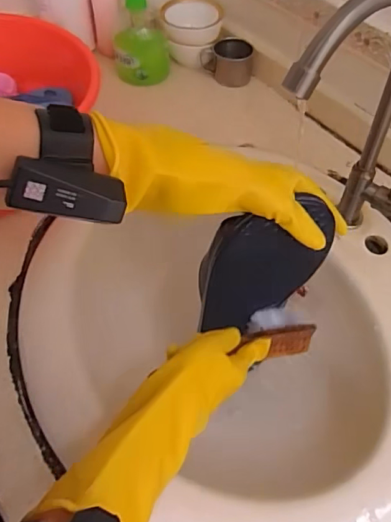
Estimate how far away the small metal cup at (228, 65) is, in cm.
77.5
